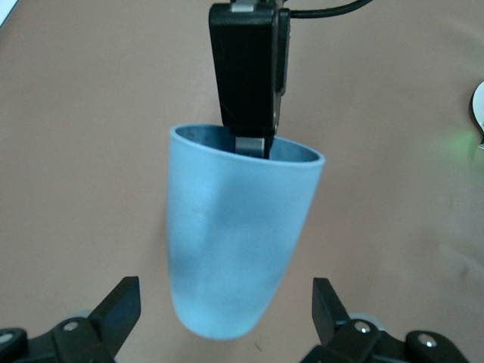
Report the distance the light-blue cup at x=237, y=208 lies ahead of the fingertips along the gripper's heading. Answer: 41 millimetres.
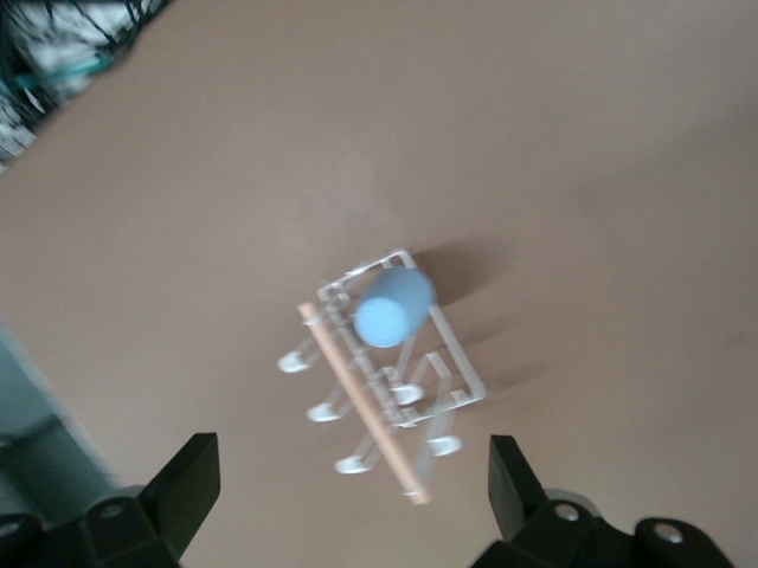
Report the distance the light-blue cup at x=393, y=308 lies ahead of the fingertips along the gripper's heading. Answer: 280 millimetres.
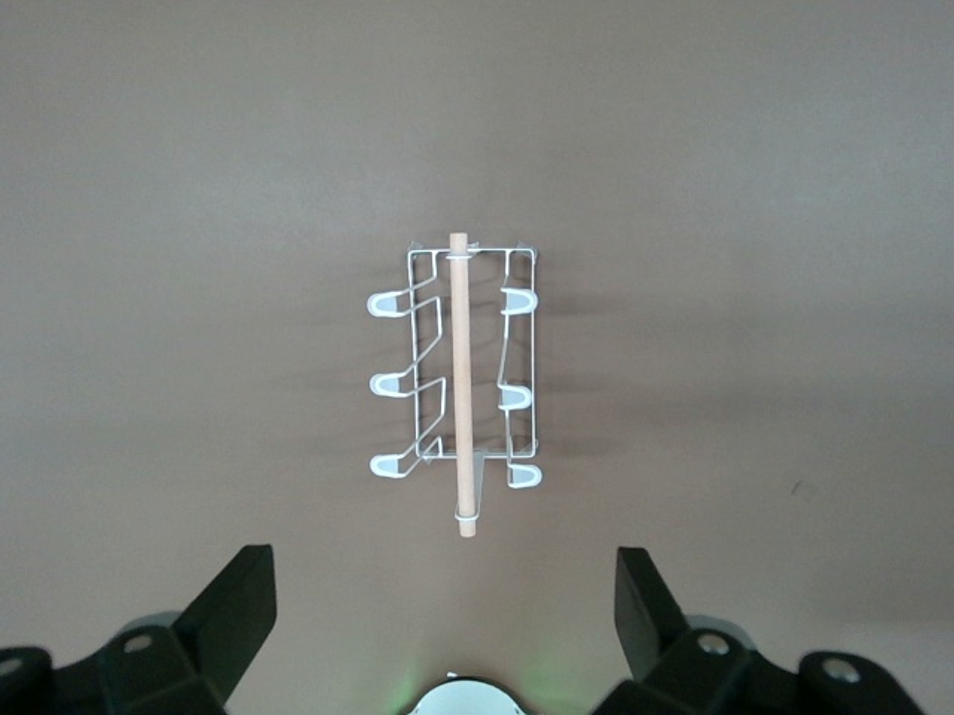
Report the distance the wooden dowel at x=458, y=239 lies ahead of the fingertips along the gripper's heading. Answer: 283 millimetres.
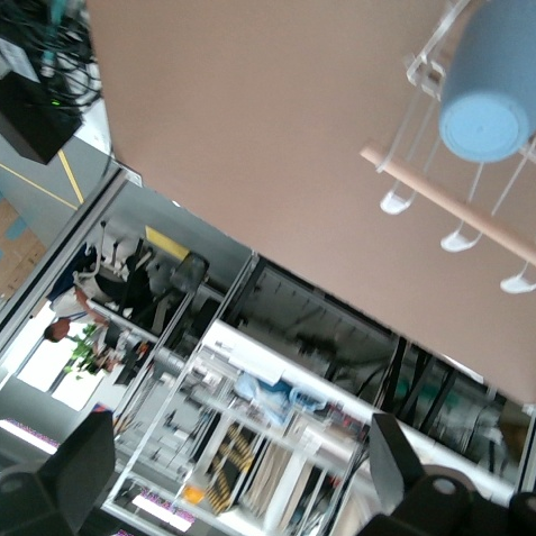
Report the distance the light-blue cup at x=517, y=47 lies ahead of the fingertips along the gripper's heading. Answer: 110 millimetres.
